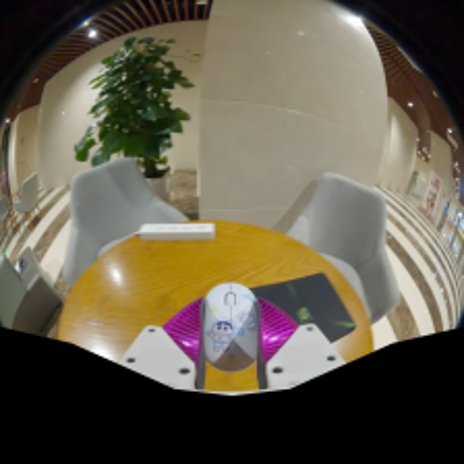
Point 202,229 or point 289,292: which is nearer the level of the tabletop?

Point 289,292

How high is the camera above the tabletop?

14.1 inches

